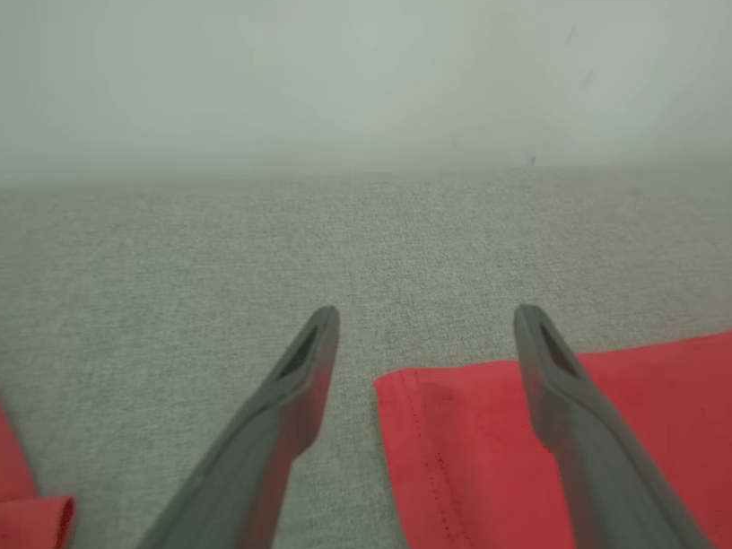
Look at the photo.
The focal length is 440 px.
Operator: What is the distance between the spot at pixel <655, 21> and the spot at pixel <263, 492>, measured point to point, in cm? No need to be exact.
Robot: 48 centimeters
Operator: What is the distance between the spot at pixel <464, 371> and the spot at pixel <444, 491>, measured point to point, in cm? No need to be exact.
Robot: 5 centimeters
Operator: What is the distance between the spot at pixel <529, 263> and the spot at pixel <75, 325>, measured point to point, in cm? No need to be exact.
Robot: 21 centimeters
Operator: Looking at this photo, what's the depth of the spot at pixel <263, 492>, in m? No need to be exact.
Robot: 0.07 meters
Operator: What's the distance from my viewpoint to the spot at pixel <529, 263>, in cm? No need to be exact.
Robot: 22 centimeters
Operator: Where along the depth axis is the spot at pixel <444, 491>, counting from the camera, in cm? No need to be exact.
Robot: 14 centimeters
